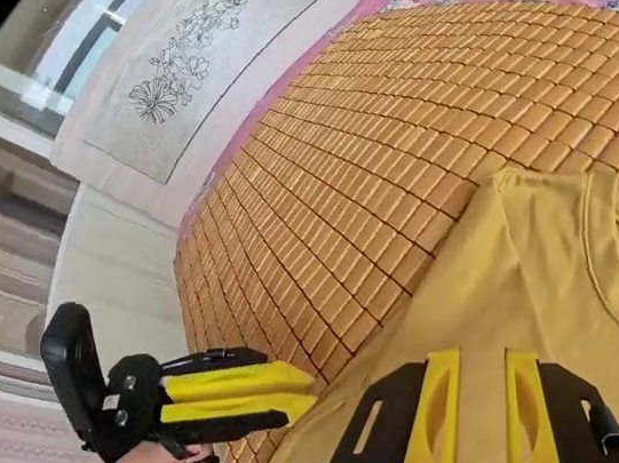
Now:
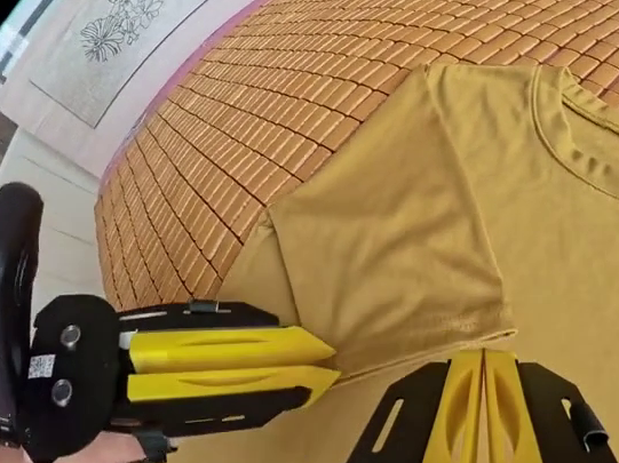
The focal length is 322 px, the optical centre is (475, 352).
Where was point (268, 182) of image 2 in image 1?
[331, 300]
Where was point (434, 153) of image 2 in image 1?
[481, 295]
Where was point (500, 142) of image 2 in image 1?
[549, 283]
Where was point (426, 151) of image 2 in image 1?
[474, 291]
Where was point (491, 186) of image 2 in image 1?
[537, 342]
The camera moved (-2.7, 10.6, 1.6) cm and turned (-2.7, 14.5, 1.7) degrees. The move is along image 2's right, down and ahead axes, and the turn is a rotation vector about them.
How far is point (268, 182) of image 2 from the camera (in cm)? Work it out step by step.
Same point in image 1: (331, 300)
Lens distortion: too large to triangulate
Estimated depth ≈ 25.8 cm
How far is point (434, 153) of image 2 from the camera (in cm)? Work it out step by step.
Same point in image 1: (481, 295)
Lens distortion: too large to triangulate
Estimated depth ≈ 23.6 cm
